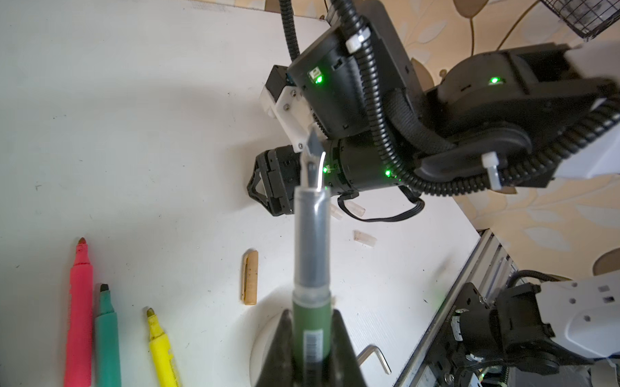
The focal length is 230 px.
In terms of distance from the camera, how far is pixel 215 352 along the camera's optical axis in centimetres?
23.1

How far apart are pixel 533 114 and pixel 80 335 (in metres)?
0.343

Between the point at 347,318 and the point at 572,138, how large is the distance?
0.928 feet

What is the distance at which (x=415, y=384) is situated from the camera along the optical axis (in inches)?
12.26

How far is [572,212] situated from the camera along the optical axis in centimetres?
47.1

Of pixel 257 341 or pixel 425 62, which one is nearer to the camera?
pixel 257 341

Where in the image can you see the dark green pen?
(311,244)

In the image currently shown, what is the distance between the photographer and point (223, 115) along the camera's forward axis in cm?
36.4

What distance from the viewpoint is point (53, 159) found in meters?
0.242

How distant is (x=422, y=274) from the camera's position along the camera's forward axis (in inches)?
16.01

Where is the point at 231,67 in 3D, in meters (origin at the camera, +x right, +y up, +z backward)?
(-0.144, 0.214, -0.418)

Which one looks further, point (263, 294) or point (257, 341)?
point (263, 294)

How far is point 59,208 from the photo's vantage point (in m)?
0.227

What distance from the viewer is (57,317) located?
0.639 ft

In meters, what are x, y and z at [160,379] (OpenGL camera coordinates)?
(-0.131, -0.152, -0.200)

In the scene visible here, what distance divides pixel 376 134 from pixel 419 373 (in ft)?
1.136

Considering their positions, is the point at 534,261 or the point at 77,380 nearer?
the point at 77,380

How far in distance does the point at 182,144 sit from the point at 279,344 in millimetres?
315
